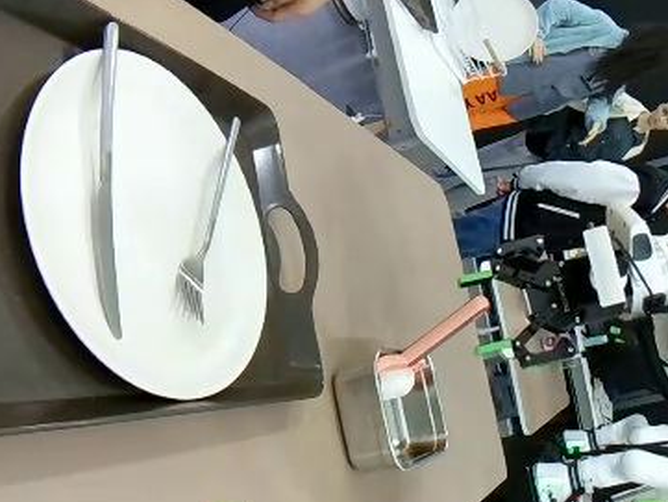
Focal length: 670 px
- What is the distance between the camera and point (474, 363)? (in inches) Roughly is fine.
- 47 in
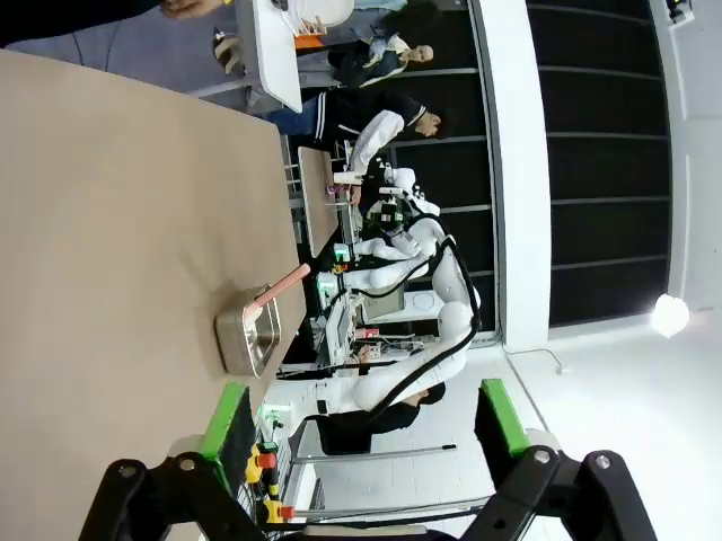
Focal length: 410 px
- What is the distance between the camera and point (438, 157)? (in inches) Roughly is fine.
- 183 in
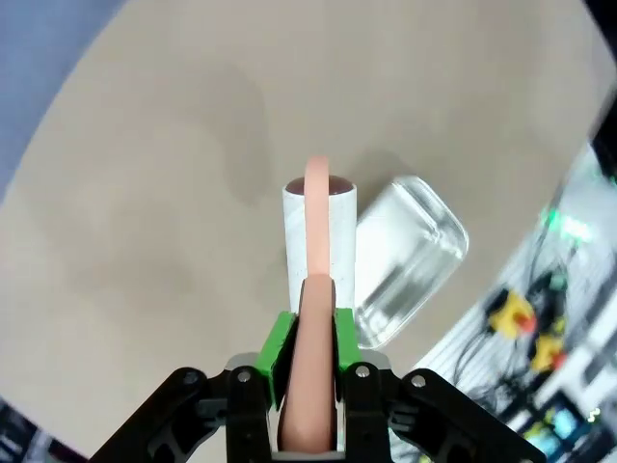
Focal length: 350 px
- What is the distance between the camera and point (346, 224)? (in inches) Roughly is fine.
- 8 in
